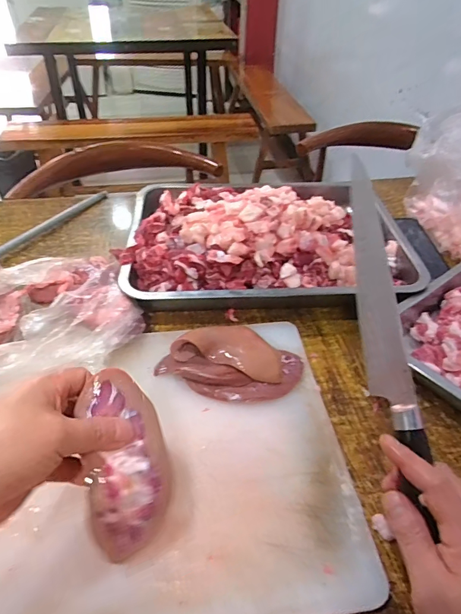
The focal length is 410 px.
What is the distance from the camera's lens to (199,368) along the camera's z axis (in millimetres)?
437

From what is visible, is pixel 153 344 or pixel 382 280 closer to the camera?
pixel 382 280

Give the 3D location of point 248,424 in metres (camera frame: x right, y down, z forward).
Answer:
(0.018, 0.115, 0.405)

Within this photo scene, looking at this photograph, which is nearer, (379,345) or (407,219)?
(379,345)

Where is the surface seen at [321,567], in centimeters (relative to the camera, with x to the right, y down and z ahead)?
(6.8, 19.7, 31.1)

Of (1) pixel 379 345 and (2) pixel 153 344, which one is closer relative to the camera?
(1) pixel 379 345

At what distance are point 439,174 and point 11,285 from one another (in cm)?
62.5

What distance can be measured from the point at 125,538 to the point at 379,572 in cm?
19.0

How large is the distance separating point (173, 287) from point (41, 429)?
0.930 feet

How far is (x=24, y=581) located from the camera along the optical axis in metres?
0.303

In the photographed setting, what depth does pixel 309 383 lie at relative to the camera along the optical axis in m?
0.439

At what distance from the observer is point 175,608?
29.1 centimetres

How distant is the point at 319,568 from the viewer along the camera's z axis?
0.311 meters

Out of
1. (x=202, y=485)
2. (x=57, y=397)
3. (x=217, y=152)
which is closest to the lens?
(x=57, y=397)

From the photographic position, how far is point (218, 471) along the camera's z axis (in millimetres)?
368

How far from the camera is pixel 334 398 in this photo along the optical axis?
0.443m

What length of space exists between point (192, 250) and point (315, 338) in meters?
0.190

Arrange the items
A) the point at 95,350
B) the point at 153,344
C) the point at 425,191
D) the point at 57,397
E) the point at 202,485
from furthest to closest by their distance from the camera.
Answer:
1. the point at 425,191
2. the point at 153,344
3. the point at 95,350
4. the point at 202,485
5. the point at 57,397

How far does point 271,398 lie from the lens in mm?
425

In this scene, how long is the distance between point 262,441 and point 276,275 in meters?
0.217

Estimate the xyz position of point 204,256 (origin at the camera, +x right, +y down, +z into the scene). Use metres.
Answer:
(-0.033, -0.063, 0.520)

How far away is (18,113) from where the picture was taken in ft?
7.368

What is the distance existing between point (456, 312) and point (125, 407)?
1.328 feet
